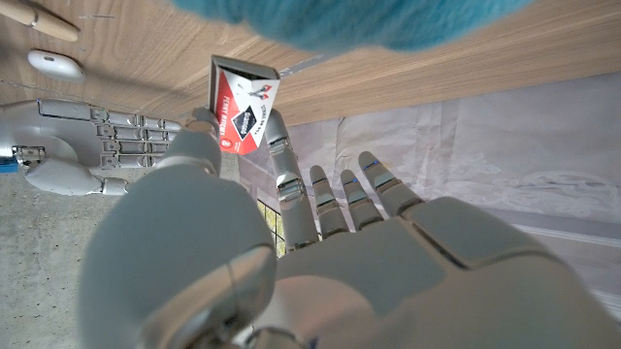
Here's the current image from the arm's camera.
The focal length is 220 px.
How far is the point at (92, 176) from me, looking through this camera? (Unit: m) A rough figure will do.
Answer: 0.29 metres
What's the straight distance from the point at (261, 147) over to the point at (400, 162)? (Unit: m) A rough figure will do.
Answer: 0.48 metres
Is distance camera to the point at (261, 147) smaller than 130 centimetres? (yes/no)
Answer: Yes
